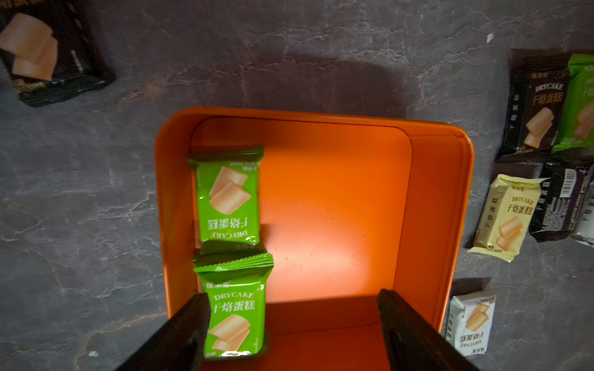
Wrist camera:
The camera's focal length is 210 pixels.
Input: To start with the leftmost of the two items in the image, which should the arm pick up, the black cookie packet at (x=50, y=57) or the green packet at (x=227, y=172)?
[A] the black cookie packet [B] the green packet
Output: [A]
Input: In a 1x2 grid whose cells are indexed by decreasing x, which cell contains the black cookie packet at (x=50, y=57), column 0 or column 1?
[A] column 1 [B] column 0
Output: [A]
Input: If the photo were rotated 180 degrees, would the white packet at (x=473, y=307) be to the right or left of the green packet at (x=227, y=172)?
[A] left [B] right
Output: [A]
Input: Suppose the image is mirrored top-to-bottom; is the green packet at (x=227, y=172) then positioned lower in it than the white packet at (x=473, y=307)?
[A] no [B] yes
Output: [B]
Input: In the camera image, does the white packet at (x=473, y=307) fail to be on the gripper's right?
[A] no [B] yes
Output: [A]
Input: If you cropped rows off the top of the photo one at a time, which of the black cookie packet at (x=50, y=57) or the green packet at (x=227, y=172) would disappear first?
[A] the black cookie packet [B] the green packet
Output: [A]
